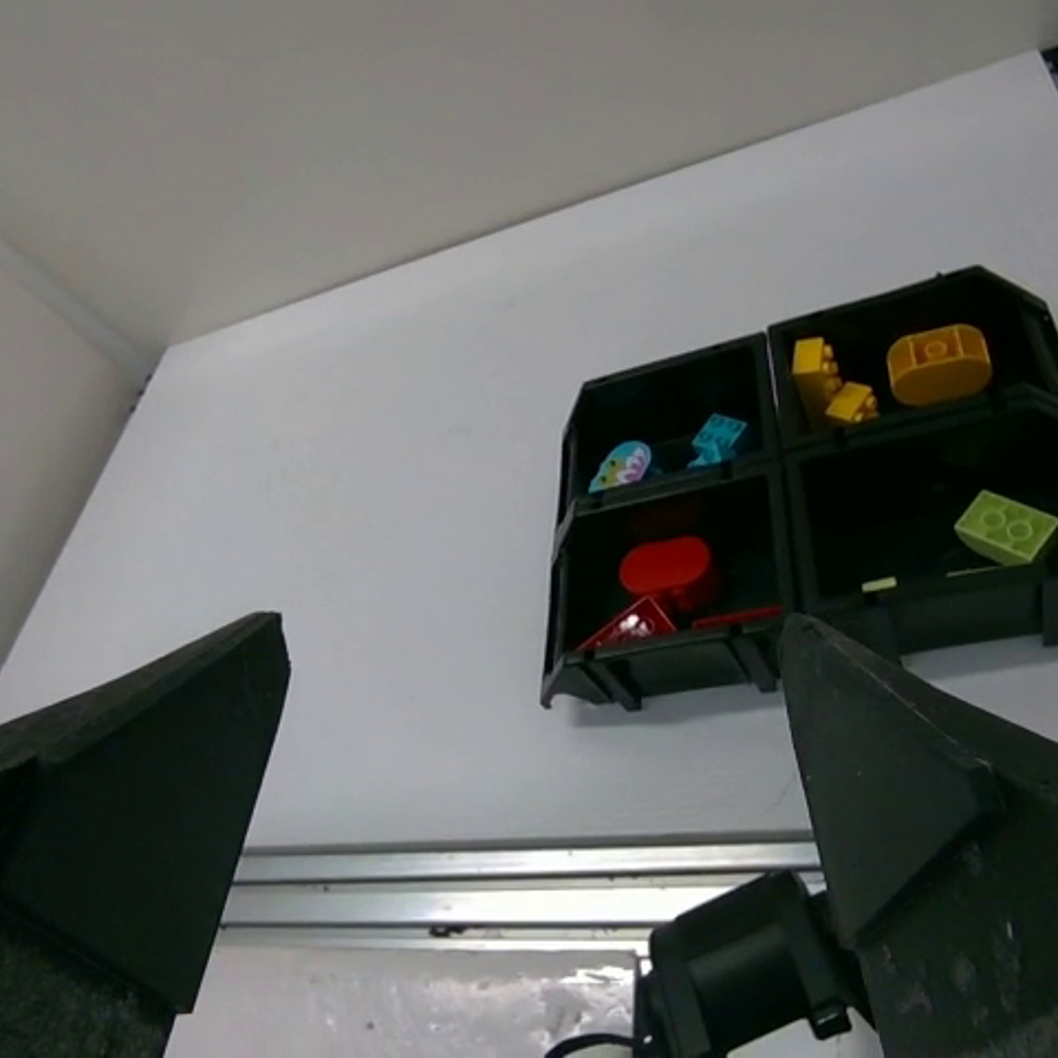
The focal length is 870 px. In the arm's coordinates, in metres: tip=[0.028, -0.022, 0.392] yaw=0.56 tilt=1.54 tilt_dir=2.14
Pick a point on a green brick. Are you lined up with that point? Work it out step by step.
Green brick: pixel (997, 527)
Going straight down, the gripper lands at: (892, 1001)
Error right in the image ~ 0.116 m
Error up in the image ~ 0.236 m
Image right, in the arm's axes = (cos(yaw), sin(yaw)) = (cos(0.56), sin(0.56)) = (0.847, 0.531)
Image up, in the arm's axes = (-sin(yaw), cos(yaw)) = (-0.531, 0.847)
Move = error right * image right + error up * image up = 0.116 * (0.847, 0.531) + 0.236 * (-0.531, 0.847) = (-0.027, 0.261) m
Goal = tip + move = (0.028, -0.022) + (-0.027, 0.261) = (0.001, 0.239) m
Distance to move = sqrt((-0.027)**2 + 0.261**2) = 0.262 m
Lined up (within 0.02 m)? 0.262 >= 0.02, so no
